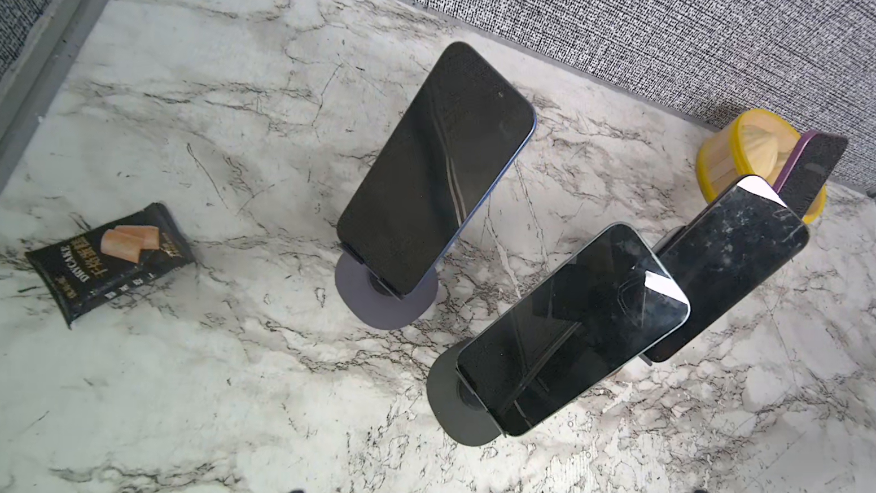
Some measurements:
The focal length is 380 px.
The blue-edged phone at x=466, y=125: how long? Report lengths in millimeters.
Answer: 142 millimeters.
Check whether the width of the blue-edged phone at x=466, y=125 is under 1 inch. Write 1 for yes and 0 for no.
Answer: 0
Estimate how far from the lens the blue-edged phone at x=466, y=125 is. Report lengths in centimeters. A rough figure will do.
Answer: 23 centimeters.
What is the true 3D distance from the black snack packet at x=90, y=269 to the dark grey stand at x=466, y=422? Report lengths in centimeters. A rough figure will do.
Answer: 27 centimeters.
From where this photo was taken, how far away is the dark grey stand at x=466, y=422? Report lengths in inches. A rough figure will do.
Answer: 12 inches.
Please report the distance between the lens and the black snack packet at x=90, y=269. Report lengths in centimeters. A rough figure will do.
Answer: 24 centimeters.
